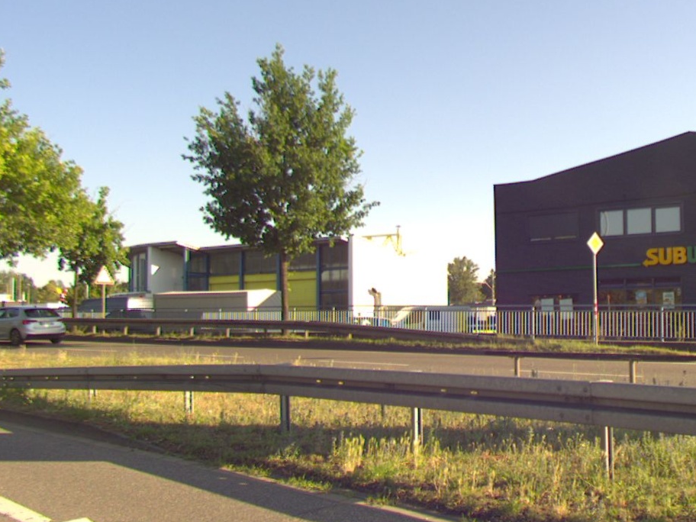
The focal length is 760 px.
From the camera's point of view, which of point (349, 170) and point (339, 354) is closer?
point (339, 354)

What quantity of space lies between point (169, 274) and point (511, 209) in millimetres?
26742

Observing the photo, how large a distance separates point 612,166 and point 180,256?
101 ft

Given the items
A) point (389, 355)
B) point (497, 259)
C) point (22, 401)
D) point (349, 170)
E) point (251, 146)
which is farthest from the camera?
point (497, 259)

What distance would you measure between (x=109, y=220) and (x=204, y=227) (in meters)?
8.91

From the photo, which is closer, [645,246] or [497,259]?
[645,246]

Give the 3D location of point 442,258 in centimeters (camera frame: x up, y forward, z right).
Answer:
(17, 5275, 660)

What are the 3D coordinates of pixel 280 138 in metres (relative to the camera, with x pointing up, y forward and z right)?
(3.97, 26.38, -2.16)

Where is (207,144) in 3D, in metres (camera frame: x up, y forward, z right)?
(3.82, 27.12, -4.61)

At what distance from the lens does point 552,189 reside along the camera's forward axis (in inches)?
1278

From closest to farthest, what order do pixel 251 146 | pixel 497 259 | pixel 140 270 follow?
pixel 251 146
pixel 497 259
pixel 140 270

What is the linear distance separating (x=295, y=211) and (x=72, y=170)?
7673 millimetres

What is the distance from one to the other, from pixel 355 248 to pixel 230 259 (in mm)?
9732

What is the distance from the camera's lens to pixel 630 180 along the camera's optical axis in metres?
30.4

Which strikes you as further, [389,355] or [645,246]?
[645,246]

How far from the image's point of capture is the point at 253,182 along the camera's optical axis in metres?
28.6

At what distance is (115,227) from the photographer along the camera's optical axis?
1368 inches

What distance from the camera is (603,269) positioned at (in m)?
30.7

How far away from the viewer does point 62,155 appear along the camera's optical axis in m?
21.5

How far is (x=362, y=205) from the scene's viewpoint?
90.8ft

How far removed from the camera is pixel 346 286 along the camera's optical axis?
44842mm

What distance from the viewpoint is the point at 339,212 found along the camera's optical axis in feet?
91.8

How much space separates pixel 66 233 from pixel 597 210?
20449 mm
